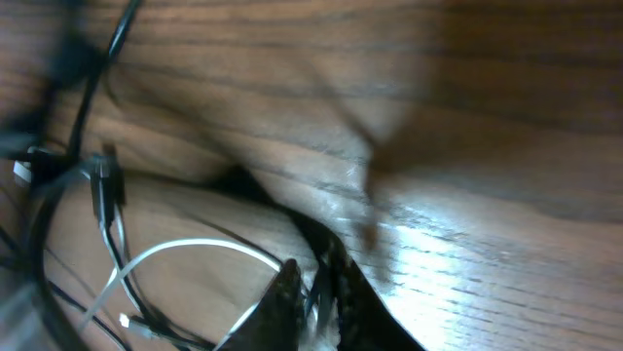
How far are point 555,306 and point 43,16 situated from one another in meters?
0.260

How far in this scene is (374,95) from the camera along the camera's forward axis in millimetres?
106

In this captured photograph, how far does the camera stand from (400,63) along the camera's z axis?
100mm

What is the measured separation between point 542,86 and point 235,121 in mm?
107

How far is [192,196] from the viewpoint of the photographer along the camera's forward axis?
0.160 metres

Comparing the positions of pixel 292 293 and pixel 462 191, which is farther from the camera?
pixel 462 191

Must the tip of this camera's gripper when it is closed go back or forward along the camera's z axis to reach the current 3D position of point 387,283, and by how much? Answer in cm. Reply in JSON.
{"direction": "forward", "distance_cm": 3.3}

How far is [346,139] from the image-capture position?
0.379ft

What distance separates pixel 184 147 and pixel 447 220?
0.119 m

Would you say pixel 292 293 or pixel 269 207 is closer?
pixel 292 293

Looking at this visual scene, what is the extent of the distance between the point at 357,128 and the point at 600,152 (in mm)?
69

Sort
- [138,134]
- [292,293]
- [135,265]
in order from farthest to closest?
1. [135,265]
2. [138,134]
3. [292,293]

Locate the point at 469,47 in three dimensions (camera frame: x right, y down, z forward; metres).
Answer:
(0.047, -0.037, 0.091)

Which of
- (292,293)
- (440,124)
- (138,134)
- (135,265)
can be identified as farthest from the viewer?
(135,265)

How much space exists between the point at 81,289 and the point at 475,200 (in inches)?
11.42

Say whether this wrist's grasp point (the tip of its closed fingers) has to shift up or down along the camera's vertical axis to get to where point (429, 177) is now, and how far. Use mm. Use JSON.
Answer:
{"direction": "up", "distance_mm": 33}

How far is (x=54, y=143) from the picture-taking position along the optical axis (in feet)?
0.648

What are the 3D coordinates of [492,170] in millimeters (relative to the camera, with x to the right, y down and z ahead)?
(58, -1, 98)

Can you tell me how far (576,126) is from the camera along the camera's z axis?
8.6 centimetres

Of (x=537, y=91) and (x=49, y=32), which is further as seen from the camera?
(x=49, y=32)

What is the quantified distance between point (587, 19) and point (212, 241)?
16.5cm

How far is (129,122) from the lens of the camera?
16.1 cm

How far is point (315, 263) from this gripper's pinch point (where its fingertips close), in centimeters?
4.6

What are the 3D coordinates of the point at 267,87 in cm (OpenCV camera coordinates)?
(-1.6, -3.3, 12.2)

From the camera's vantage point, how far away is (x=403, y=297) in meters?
0.127

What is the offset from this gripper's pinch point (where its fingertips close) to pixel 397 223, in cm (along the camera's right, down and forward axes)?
(3.3, -1.6, 2.3)

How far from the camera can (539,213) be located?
0.317 feet
